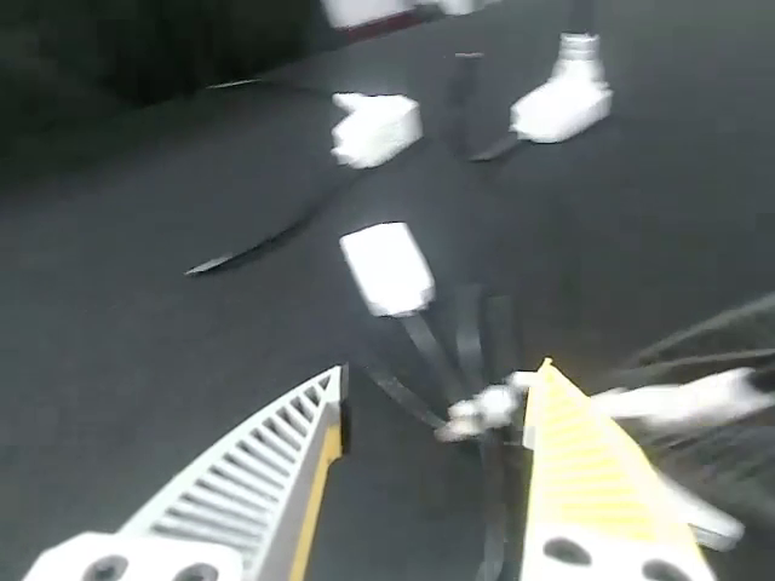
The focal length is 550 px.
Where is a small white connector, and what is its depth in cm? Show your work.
Pixel: (380, 126)
Endpoints: (332, 130), (422, 130)
Size in pixels = 422 - 332 = 90 px
Real size ≈ 6.0 cm
Distance from the camera = focal length × real size / size in pixels = 550 × 6.0 / 90 = 36.7 cm
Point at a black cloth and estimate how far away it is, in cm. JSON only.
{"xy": [627, 230], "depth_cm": 30.0}
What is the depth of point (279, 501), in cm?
8.7
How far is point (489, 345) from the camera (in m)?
0.27
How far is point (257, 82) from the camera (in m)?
0.41
